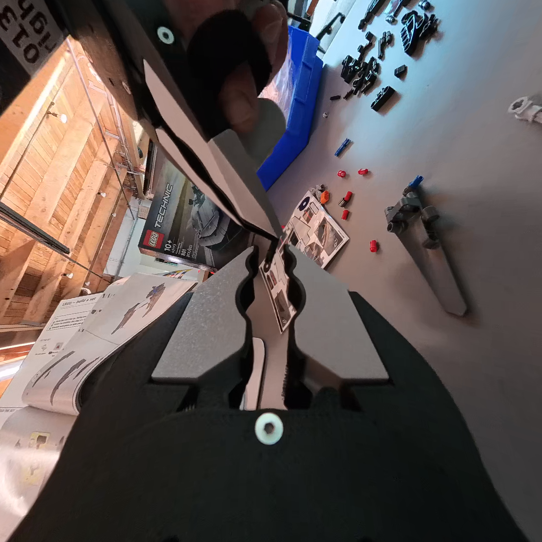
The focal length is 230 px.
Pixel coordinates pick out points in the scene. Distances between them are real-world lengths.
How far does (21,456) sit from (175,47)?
0.468 metres

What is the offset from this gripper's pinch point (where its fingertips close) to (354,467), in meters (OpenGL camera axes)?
(0.016, -0.053, 0.108)

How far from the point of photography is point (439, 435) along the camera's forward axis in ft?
0.169

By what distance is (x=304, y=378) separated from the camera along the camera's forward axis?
0.233 ft

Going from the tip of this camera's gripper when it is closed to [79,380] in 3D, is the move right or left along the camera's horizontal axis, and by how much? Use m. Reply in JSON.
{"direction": "left", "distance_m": 0.218}

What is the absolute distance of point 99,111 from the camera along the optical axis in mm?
4551

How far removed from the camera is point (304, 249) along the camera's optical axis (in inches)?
11.89

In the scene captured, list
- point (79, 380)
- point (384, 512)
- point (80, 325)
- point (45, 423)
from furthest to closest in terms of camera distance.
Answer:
point (80, 325)
point (45, 423)
point (79, 380)
point (384, 512)

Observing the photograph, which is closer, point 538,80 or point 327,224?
point 538,80

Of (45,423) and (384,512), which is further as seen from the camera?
(45,423)

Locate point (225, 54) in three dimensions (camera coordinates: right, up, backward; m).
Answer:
(-0.020, 0.098, -0.102)

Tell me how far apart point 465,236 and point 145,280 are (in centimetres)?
47.0

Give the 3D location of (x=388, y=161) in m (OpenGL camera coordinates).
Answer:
(0.108, 0.101, -0.209)

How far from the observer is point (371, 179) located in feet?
0.738

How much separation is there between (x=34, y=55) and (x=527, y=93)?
0.263 meters

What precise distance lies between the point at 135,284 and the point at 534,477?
0.507 meters

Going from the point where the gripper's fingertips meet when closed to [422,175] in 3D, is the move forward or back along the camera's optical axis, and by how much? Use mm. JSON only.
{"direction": "forward", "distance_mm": 20}

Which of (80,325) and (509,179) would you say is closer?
(509,179)

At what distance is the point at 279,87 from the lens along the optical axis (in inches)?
16.54

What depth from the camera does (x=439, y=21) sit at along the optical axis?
19.6 centimetres

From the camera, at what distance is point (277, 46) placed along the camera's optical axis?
0.135 meters

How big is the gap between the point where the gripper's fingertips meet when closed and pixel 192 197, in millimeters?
524

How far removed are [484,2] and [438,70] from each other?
0.040m

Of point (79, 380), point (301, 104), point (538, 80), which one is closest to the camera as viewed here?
point (538, 80)

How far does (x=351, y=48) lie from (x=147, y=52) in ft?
1.285

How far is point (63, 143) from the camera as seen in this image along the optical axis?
4.077 metres

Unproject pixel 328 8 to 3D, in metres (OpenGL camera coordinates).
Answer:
(0.668, 3.066, -2.658)
